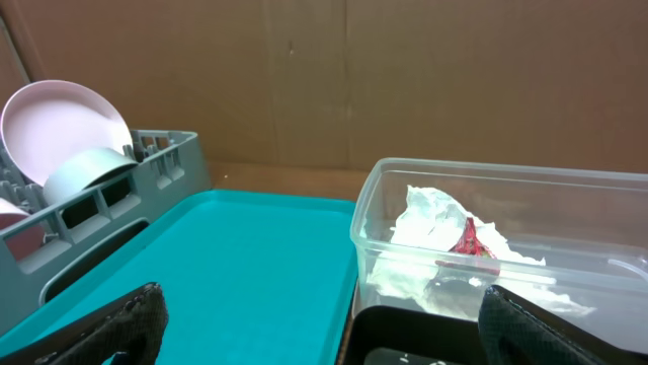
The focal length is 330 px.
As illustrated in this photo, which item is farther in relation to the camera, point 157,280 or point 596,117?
point 596,117

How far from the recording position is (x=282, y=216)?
19.58 inches

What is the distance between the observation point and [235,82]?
2.101ft

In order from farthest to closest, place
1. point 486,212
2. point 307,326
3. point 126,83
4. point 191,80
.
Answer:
point 126,83
point 191,80
point 486,212
point 307,326

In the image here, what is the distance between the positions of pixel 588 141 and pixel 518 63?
16.6cm

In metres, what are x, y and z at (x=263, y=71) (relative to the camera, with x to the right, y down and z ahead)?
(-0.107, -0.204, 0.612)

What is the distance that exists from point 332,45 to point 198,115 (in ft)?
1.076

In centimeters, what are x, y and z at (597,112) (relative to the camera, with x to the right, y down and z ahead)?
(41.3, -10.3, 48.5)

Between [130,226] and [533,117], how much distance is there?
0.615 m

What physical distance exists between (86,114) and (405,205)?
21.21 inches

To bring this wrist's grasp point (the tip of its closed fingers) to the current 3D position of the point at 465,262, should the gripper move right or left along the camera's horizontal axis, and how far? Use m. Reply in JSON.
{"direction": "right", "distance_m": 0.107}

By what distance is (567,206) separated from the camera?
1.250 ft

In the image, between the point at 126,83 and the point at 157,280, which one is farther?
the point at 126,83

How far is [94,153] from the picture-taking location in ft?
1.348

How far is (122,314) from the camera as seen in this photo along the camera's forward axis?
7.5cm

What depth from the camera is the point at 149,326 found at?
8.6 centimetres

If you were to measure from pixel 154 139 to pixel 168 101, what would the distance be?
14.9cm

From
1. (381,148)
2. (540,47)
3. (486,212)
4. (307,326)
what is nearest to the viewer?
(307,326)

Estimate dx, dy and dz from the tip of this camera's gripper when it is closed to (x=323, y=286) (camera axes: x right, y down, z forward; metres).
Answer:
(0.003, 0.080, 0.263)

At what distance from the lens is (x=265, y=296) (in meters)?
0.348

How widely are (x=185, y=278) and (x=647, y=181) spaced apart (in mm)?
514

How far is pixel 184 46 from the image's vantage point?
639 millimetres

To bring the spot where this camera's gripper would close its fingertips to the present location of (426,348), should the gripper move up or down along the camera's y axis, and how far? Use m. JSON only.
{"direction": "down", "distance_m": 0.106}

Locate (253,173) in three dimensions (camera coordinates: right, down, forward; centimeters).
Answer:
(-13.5, -1.5, 65.9)

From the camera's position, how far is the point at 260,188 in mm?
600

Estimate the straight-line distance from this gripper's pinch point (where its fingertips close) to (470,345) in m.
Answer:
0.228
